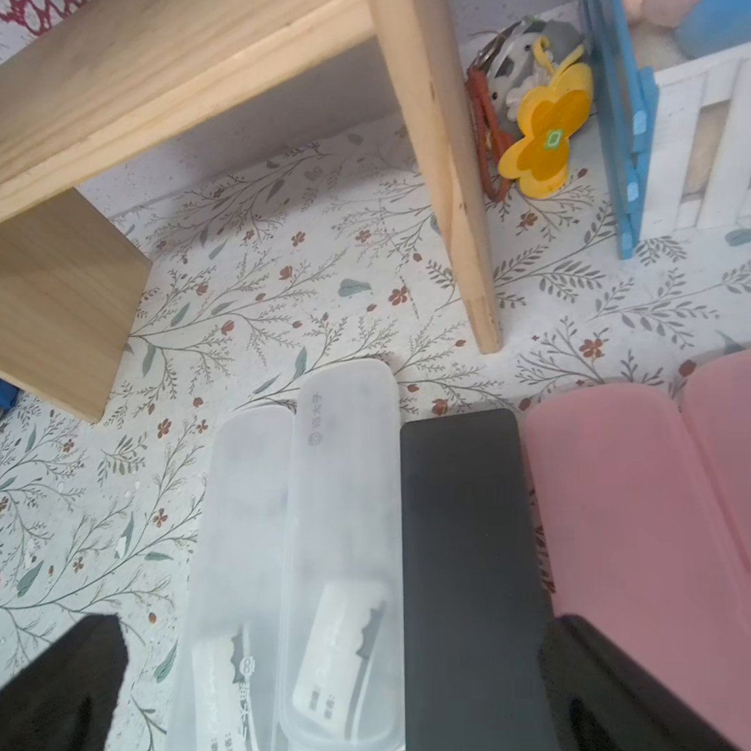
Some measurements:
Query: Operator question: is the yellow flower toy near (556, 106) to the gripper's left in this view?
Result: no
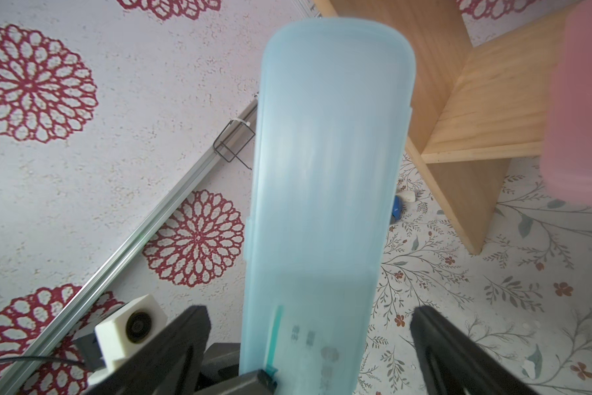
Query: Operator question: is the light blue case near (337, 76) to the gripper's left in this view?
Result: no
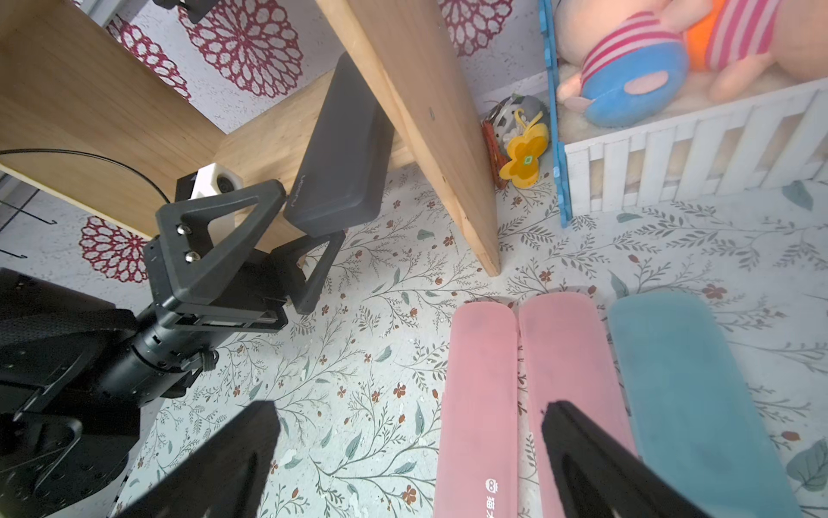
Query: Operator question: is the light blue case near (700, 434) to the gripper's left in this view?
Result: no
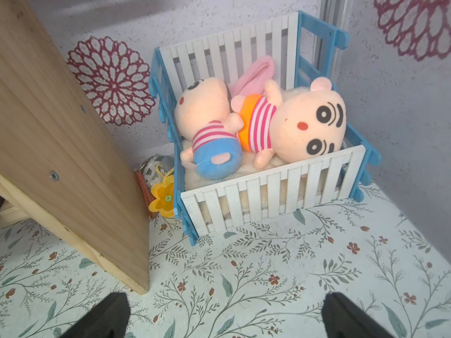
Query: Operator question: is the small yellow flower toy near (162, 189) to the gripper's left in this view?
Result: yes
